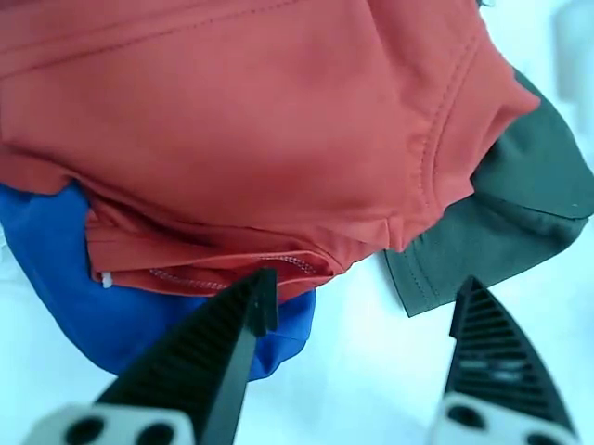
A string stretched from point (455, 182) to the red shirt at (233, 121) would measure 9.1 cm.
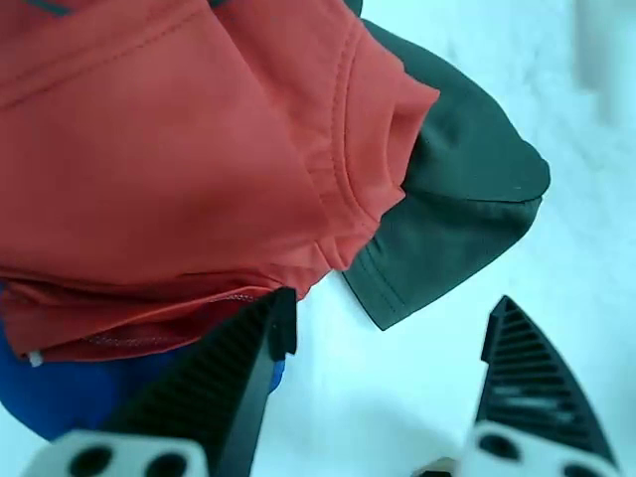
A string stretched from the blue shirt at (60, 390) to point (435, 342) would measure 17.6 cm.
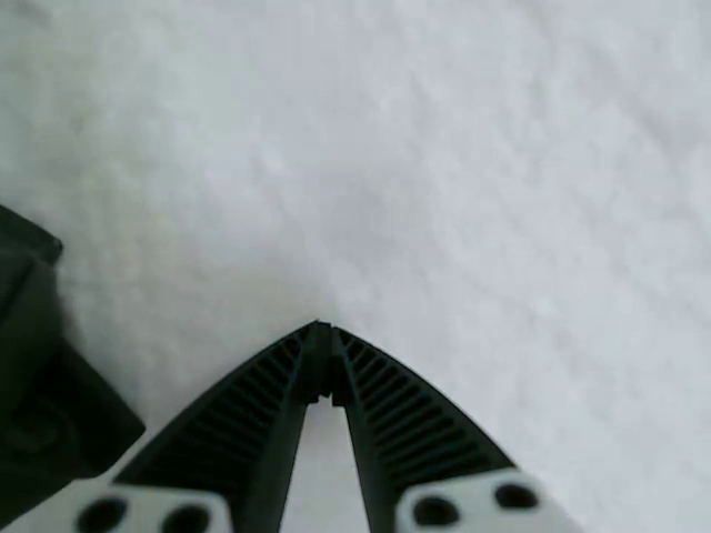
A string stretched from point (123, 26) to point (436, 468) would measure 12.9 cm.
